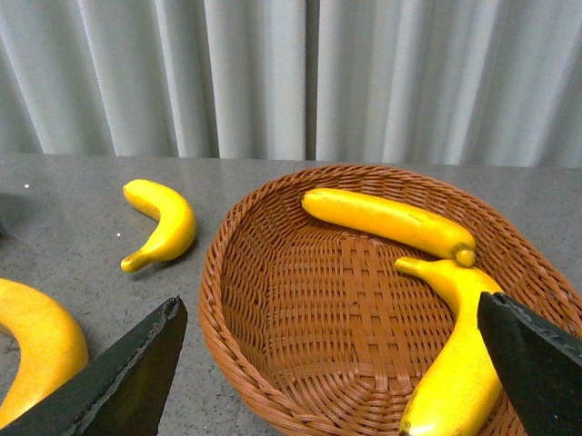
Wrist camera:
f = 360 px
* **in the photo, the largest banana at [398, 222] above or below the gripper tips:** above
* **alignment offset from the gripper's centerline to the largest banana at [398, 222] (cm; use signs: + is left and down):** (-10, 11)
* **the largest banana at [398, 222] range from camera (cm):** 36
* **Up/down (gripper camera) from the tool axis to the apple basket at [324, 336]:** down
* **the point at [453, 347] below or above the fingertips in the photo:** below
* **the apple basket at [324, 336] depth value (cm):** 28
